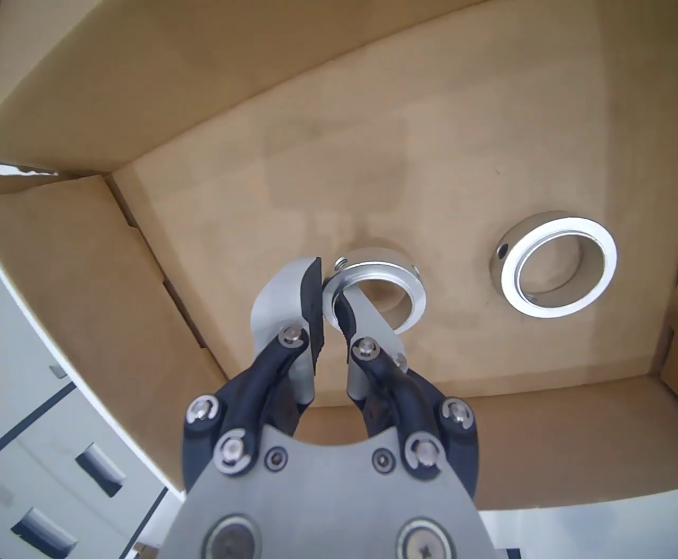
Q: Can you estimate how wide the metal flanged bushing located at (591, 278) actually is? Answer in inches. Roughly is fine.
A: about 2 inches
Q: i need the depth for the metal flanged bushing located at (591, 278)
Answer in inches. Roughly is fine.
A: about 4 inches
